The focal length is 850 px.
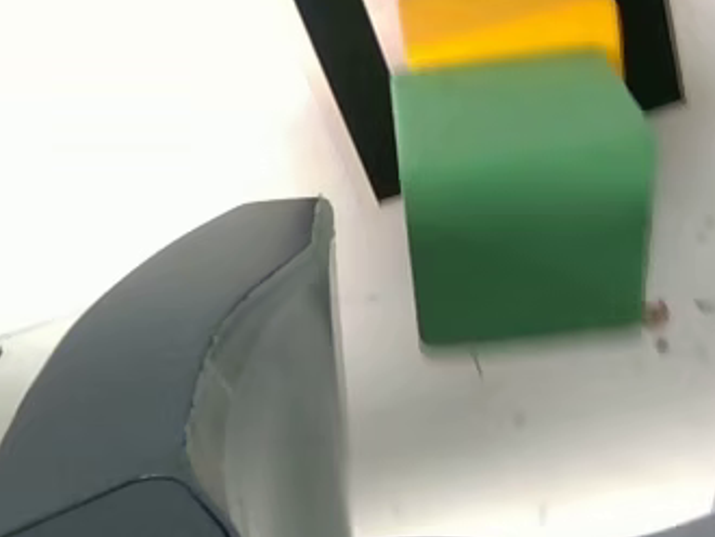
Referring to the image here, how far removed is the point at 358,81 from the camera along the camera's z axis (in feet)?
0.83

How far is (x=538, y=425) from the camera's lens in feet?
1.08

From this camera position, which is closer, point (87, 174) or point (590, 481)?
point (87, 174)

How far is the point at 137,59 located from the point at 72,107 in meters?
0.03

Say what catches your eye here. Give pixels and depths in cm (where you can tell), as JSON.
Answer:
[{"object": "yellow cube", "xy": [503, 14], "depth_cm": 17.4}, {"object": "green cube", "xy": [525, 198]}]

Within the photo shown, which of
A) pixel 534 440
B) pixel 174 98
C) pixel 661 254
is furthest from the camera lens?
pixel 534 440

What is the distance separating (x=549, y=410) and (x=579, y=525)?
0.231ft

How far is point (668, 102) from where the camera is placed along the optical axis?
25.6 cm

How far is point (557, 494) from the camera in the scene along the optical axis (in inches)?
13.88

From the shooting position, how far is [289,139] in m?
0.26

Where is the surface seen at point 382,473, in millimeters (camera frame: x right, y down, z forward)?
(10, 84, 345)

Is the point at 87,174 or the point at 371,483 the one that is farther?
the point at 371,483

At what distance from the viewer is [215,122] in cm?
25.8

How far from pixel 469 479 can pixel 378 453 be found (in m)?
0.04

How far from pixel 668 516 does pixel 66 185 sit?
277mm

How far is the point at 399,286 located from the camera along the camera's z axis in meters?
0.29

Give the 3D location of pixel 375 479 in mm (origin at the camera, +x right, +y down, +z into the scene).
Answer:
(7, 87, 347)

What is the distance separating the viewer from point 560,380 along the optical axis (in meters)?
0.32
